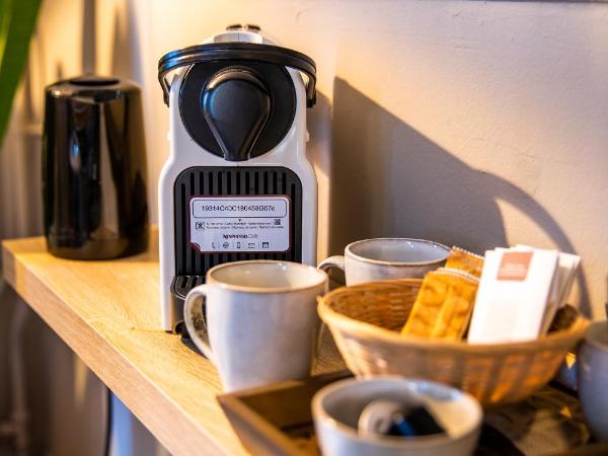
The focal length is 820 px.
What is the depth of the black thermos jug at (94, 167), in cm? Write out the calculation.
Opposite edges: (91, 75), (97, 260)
True size ≈ 29.0 cm
Size in pixels = √((97 - 91)² + (260 - 75)²) = 185 px
Depth = focal length × true size / size in pixels = 820 × 29.0 / 185 = 128.5 cm
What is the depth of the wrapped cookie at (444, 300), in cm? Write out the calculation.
Opposite edges: (451, 268), (431, 339)
True size ≈ 5.9 cm
Size in pixels = √((451 - 431)² + (339 - 268)²) = 74 px
Depth = focal length × true size / size in pixels = 820 × 5.9 / 74 = 65.4 cm
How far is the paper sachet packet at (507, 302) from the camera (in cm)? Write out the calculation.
Opposite edges: (523, 248), (502, 343)
True size ≈ 7.3 cm
Size in pixels = √((523 - 502)² + (343 - 248)²) = 97 px
Depth = focal length × true size / size in pixels = 820 × 7.3 / 97 = 61.7 cm
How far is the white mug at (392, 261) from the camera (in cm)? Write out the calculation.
Opposite edges: (318, 266), (450, 252)
True size ≈ 13.5 cm
Size in pixels = √((450 - 318)² + (266 - 252)²) = 133 px
Depth = focal length × true size / size in pixels = 820 × 13.5 / 133 = 83.2 cm
